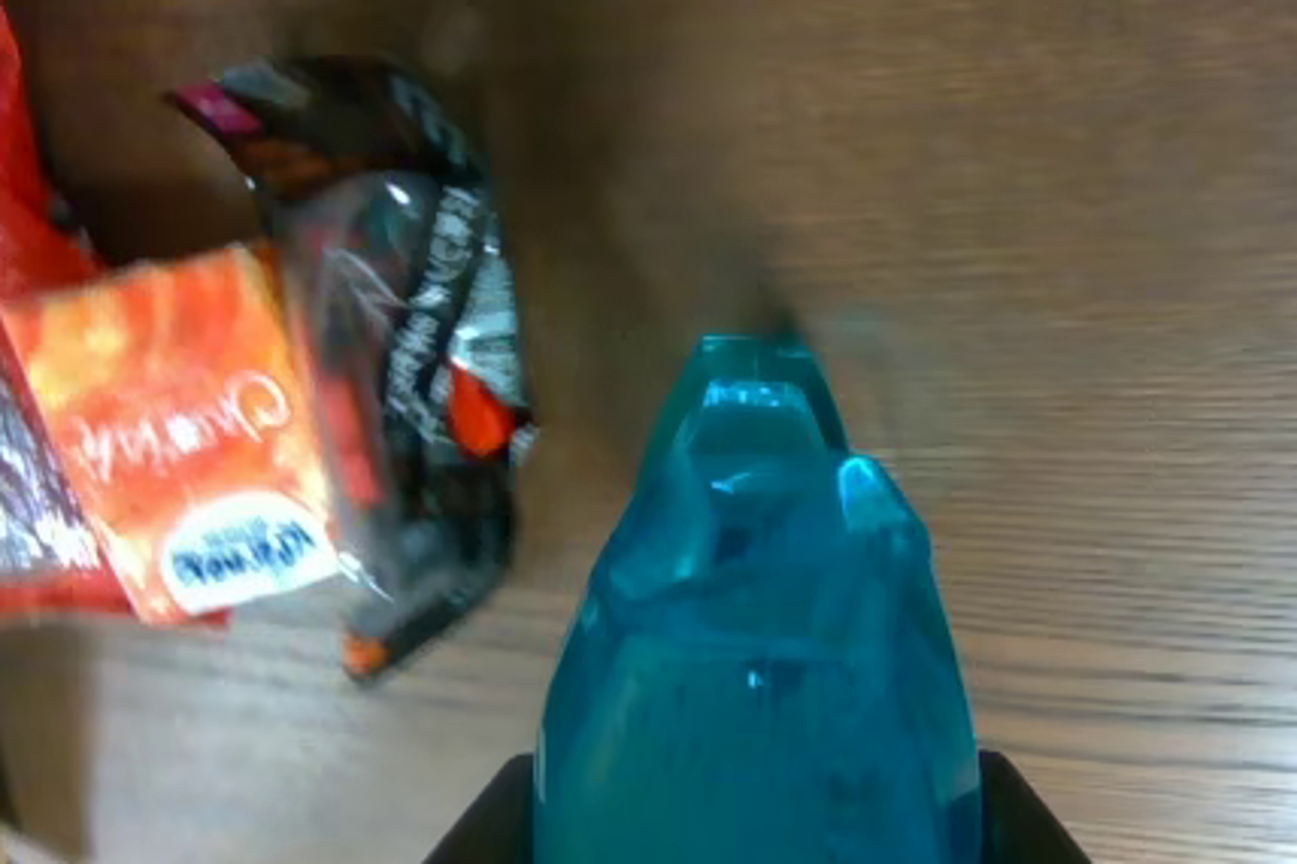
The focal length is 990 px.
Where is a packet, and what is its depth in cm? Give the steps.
Location: (337, 134)
Edge pixels: (304, 60), (472, 608)
Size in the image = sqrt((472 - 304)^2 + (608 - 60)^2) = 573 px
True size ≈ 11.2 cm
Depth = focal length * true size / size in the image = 990 * 11.2 / 573 = 19.4 cm
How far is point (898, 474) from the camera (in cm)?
20.0
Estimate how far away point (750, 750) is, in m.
0.083
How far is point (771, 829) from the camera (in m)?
0.078
